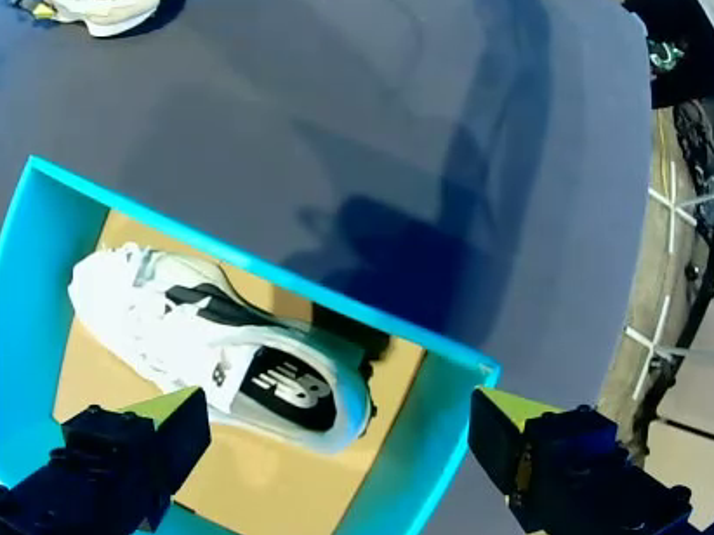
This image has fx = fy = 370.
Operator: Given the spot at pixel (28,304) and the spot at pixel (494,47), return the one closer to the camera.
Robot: spot at pixel (28,304)
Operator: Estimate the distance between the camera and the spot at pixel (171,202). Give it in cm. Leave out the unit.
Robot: 33.5
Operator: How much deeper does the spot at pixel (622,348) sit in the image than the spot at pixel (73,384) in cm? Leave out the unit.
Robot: 86.3
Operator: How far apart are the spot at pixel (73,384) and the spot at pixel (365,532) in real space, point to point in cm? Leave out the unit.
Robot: 34.3
